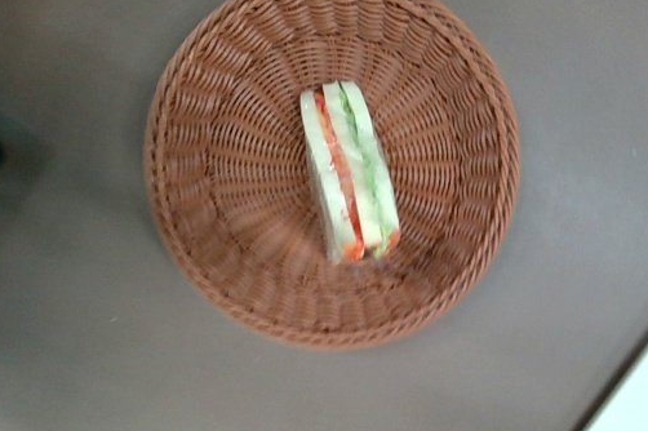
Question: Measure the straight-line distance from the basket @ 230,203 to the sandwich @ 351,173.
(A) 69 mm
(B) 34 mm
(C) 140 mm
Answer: (C)

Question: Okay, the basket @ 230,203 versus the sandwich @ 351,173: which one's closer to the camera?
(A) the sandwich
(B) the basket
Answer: (A)

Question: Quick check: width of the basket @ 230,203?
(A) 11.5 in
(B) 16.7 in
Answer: (A)

